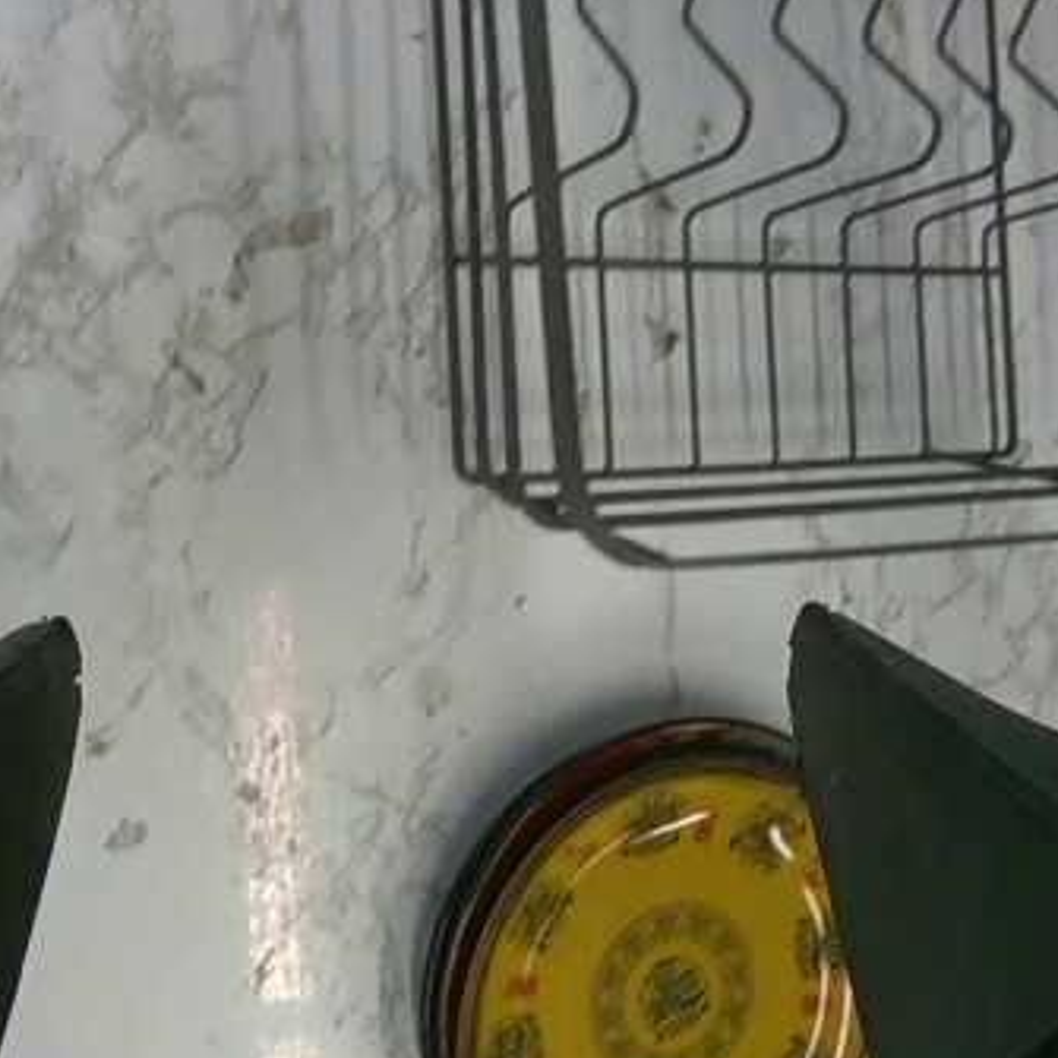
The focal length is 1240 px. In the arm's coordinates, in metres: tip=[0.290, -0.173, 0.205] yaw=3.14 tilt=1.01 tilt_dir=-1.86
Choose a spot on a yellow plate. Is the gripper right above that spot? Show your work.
Yellow plate: pixel (683, 1012)
Where the gripper would land: (136, 614)
Offset right in the image ≈ 0.159 m
Offset up in the image ≈ -0.120 m
Image right, in the arm's axes = (cos(yaw), sin(yaw)) = (cos(3.14), sin(3.14)) = (-1.000, 0.002)
Image up, in the arm's axes = (-sin(yaw), cos(yaw)) = (-0.002, -1.000)
Move = offset right × image right + offset up × image up = 0.159 × (-1.000, 0.002) + (-0.120) × (-0.002, -1.000) = (-0.159, 0.120) m
New position = tip + move = (0.290, -0.173) + (-0.159, 0.120) = (0.131, -0.053) m
Length of the move = √((-0.159)² + 0.120²) = 0.199 m
Lined up (within 0.02 m)? 0.199 ≥ 0.02, so no
